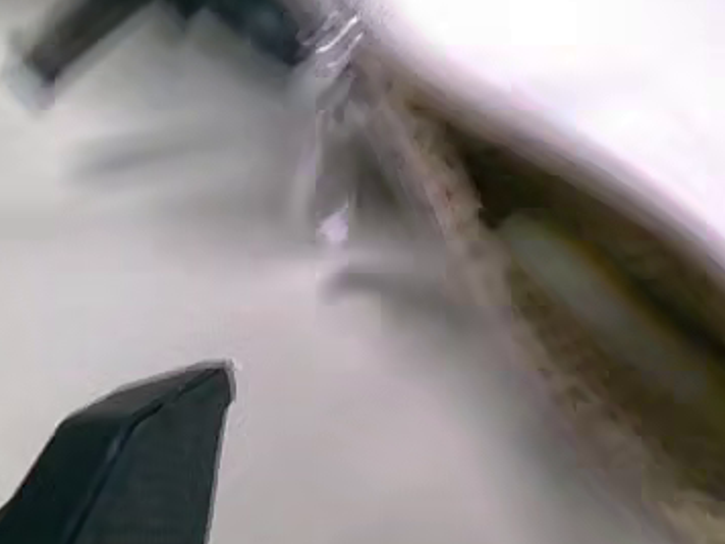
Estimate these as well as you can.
### How far is the point at (379, 274) from me, looking through this camera?
Options: 49.1 cm | 24.3 cm
24.3 cm

### I want to know how far the point at (330, 337) is from the camera.
Options: 10.8 cm | 22.4 cm | 5.2 cm
22.4 cm

### need distance the point at (19, 538) to the point at (379, 274)
Options: 18.3 cm | 31.6 cm | 10.6 cm | 54.4 cm
18.3 cm

### Estimate the distance between the camera and the point at (208, 426).
Options: 4.9 cm | 2.5 cm | 9.5 cm | 18.3 cm
9.5 cm

### Depth of the point at (39, 58) from the viewer?
Options: 21.5 cm | 12.0 cm
21.5 cm

